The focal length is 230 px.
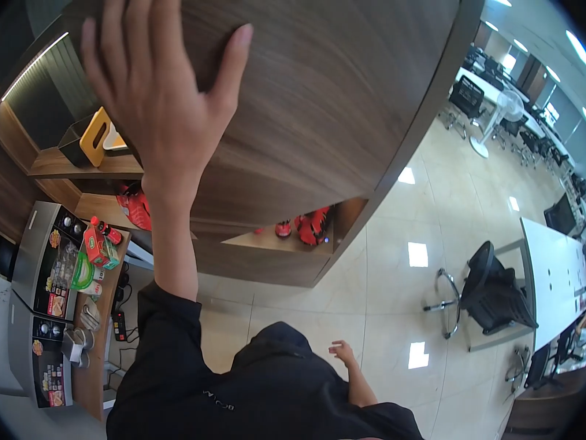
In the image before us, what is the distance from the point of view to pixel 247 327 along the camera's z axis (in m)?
1.406

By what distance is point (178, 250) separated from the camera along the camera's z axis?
214 millimetres

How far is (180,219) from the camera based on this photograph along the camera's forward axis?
0.183m

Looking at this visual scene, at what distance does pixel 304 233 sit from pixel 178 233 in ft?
2.135

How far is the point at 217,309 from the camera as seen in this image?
1472 millimetres

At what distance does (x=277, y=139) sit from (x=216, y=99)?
108 mm

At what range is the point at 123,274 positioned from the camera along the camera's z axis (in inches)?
53.56

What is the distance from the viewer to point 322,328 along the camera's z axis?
143.9 centimetres

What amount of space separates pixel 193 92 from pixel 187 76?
1.2 centimetres

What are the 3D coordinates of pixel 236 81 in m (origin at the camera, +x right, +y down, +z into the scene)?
(-0.037, -0.093, 0.127)

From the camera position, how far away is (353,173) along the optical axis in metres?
0.359

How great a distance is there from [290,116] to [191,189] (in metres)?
0.119

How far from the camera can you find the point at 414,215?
1868 millimetres

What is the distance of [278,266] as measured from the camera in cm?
109.5

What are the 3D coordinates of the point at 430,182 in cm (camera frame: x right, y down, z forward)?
(151.9, -40.6, 210.7)

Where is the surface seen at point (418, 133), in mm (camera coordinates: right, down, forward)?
(204, -138, 303)
